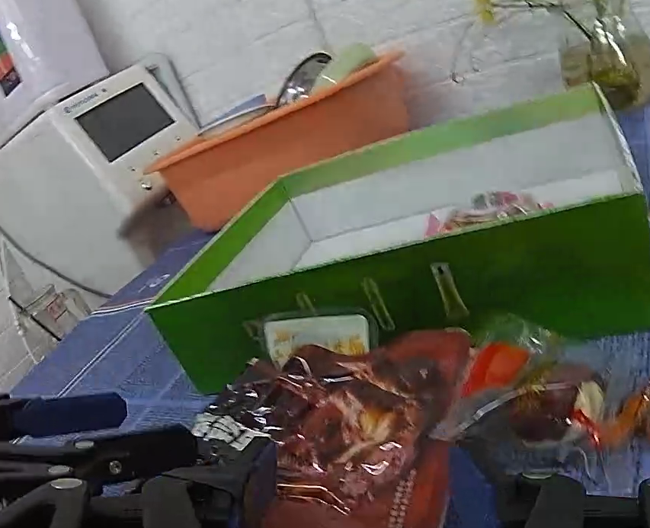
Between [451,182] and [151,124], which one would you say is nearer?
[451,182]

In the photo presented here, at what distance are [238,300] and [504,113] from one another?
244 mm

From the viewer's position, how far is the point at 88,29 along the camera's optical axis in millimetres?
874

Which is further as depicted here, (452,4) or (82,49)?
(82,49)

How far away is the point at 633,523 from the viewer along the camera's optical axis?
7.4 centimetres

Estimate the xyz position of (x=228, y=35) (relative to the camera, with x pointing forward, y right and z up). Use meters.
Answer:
(0.850, -0.156, 0.366)

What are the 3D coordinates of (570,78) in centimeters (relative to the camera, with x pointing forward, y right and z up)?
(54.4, 25.7, 20.2)

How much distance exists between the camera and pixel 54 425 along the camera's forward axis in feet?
0.812

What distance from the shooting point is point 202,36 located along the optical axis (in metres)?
0.872

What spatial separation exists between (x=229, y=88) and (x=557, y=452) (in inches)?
33.44

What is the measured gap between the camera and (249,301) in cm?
29.8

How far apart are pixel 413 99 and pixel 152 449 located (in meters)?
0.672

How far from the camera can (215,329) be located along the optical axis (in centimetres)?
32.0

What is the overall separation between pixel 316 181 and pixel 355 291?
232 millimetres

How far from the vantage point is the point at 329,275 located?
0.890ft

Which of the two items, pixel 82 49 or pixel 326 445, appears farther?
pixel 82 49

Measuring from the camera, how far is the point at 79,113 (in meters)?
0.807

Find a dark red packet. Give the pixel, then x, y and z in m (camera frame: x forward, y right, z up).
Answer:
[363,445], at (0.197, 0.013, -0.065)
